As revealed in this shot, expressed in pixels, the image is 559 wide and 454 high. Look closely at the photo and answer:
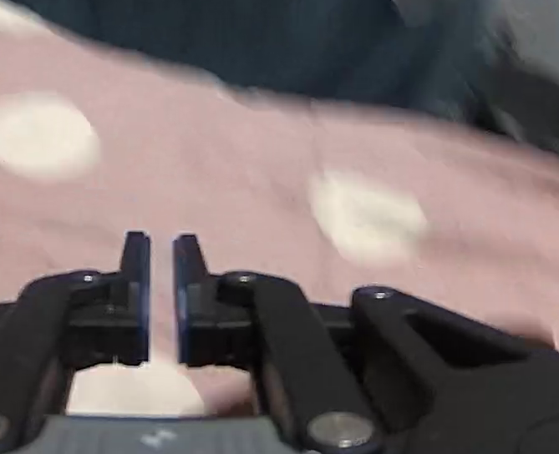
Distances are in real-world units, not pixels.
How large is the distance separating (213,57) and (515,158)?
530 mm

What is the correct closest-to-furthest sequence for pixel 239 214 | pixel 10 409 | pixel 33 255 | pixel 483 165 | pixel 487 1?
pixel 10 409 → pixel 33 255 → pixel 239 214 → pixel 483 165 → pixel 487 1

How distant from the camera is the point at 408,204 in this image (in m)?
0.372

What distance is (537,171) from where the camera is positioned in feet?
1.380

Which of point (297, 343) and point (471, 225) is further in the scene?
point (471, 225)

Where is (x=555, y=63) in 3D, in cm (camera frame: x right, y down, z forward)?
(66.1, -34.3, 132.3)

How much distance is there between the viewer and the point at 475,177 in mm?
420

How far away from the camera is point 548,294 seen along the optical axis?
13.57 inches

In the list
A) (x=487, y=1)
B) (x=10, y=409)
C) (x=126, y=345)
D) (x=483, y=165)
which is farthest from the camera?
(x=487, y=1)

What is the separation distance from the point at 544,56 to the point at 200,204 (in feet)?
4.086

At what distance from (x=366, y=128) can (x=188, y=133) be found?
0.136m

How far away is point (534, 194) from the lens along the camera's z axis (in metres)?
0.413

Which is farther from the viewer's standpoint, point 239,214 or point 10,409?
point 239,214

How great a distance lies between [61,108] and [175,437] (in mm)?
339

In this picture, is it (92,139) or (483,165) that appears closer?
(92,139)

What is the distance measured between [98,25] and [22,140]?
62.2cm

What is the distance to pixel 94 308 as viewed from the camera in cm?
10.1

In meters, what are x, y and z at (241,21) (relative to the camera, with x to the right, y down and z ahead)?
(-0.048, -0.273, 0.794)

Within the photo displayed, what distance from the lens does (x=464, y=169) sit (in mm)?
427

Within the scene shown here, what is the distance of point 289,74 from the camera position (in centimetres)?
81.7

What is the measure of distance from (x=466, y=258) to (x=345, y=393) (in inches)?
11.53

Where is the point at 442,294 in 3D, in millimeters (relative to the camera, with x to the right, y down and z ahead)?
(89, 38, 329)

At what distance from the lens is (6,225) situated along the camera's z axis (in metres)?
0.291
